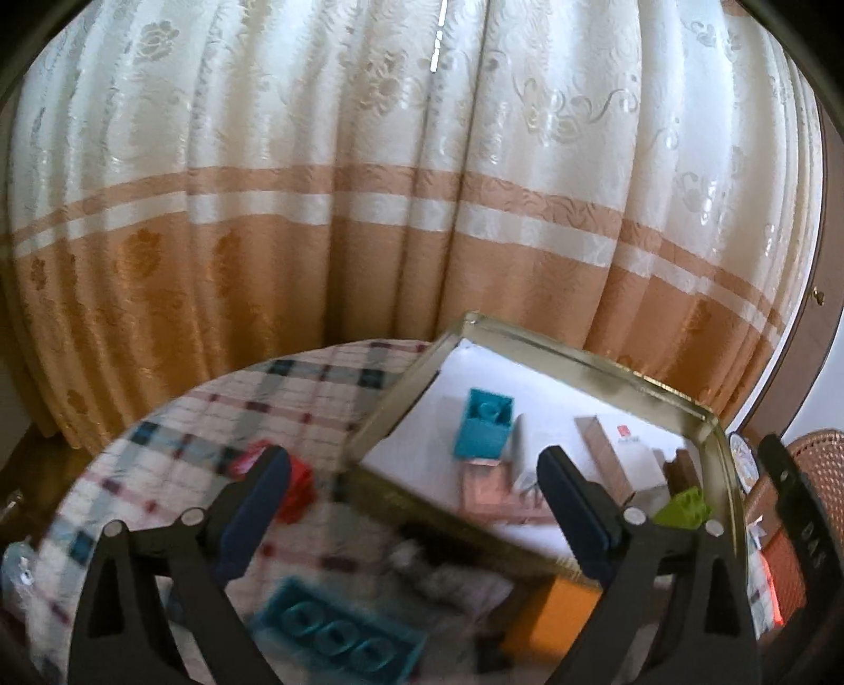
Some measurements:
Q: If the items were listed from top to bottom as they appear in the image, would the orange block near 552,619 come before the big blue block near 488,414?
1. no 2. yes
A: 1. no
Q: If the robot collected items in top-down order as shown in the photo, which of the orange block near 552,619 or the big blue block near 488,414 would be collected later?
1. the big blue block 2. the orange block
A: 2. the orange block
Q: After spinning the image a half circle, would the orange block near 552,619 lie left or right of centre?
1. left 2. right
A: 1. left
